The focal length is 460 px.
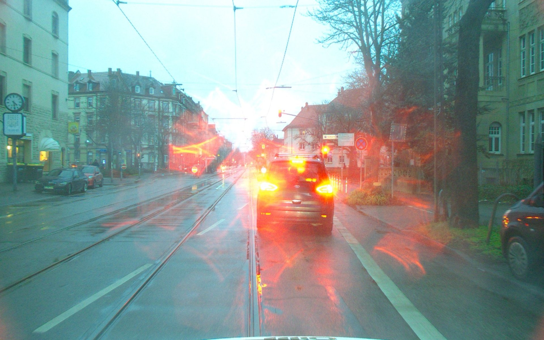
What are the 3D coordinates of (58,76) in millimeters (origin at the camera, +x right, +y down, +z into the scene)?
(-19427, -7664, 40754)

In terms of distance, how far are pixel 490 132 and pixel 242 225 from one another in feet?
69.4

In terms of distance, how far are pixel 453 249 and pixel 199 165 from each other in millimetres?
45343

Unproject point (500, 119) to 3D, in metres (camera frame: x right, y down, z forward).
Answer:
(13.04, -2.67, 26.59)

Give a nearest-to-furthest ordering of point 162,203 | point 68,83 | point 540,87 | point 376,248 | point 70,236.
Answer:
point 376,248 < point 70,236 < point 540,87 < point 68,83 < point 162,203

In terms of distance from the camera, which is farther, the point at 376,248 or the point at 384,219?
the point at 384,219

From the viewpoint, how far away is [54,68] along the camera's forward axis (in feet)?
133

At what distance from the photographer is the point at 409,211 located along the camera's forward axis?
16276 millimetres

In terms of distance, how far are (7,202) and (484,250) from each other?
801 inches

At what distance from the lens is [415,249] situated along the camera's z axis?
30.3 feet

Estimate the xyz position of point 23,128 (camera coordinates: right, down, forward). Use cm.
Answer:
(-1384, -204, 2500)

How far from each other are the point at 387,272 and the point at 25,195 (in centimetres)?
2320

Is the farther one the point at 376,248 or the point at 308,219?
the point at 308,219

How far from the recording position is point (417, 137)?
73.0 feet

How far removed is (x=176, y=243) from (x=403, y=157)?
81.5 ft

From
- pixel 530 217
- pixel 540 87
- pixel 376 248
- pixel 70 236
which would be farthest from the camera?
pixel 540 87

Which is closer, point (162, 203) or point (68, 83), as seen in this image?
point (68, 83)

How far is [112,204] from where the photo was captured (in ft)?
61.0

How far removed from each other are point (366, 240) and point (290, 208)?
1808 millimetres

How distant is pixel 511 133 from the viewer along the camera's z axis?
26319mm

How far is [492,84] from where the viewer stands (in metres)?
25.0

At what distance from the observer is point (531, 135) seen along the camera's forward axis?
81.1ft

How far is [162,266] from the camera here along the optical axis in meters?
6.94
